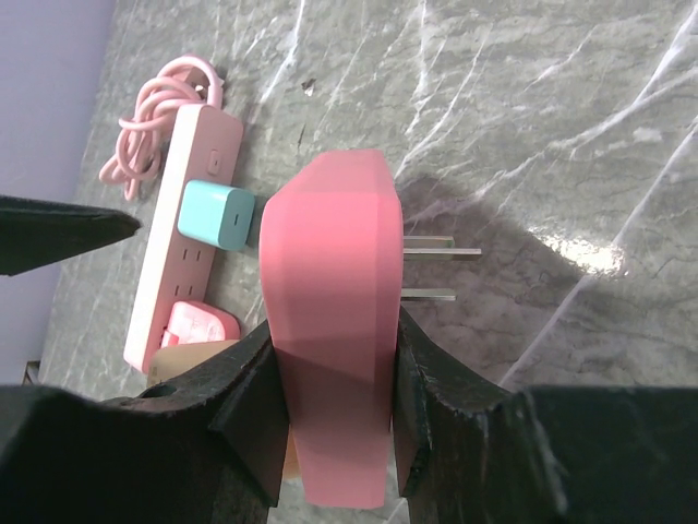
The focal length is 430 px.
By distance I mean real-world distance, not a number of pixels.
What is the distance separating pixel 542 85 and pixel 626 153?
0.047 m

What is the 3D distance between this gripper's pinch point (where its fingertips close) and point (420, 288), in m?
0.071

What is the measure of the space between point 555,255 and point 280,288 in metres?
0.123

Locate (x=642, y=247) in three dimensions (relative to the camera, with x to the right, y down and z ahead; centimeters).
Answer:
(10.1, -0.4, 15.0)

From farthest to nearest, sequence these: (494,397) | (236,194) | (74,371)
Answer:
1. (74,371)
2. (236,194)
3. (494,397)

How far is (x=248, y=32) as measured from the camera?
35.1cm

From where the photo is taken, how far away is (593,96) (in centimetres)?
16.7

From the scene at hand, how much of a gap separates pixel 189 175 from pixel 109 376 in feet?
0.930

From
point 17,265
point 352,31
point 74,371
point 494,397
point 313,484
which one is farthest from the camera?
point 74,371

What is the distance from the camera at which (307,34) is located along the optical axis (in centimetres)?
29.7

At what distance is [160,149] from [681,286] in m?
0.434

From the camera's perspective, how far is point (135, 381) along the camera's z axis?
0.412 m

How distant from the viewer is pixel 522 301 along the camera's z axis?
0.176 meters

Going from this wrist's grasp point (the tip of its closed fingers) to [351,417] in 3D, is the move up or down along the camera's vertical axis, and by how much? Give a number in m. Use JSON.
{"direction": "down", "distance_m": 0.025}

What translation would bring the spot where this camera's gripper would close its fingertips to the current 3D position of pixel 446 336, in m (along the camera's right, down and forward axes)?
(0.046, 0.017, 0.048)

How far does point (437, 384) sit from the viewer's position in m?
0.079

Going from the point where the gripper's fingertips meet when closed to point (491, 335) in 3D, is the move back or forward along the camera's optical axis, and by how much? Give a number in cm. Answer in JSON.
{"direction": "forward", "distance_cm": 3.4}

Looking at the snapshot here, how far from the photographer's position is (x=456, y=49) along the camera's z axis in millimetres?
213

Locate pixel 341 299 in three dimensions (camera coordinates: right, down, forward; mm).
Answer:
(-3, 9, 92)

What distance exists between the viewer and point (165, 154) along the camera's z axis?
42.6 centimetres

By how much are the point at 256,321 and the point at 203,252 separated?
7.7cm

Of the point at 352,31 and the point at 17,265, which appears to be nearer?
the point at 17,265

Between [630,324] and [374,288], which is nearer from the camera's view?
[374,288]

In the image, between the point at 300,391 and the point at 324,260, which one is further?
the point at 300,391

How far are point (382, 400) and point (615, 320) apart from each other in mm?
96

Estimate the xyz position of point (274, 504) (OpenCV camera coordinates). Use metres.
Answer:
(-0.021, 0.063, 0.109)

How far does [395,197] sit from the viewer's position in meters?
0.097
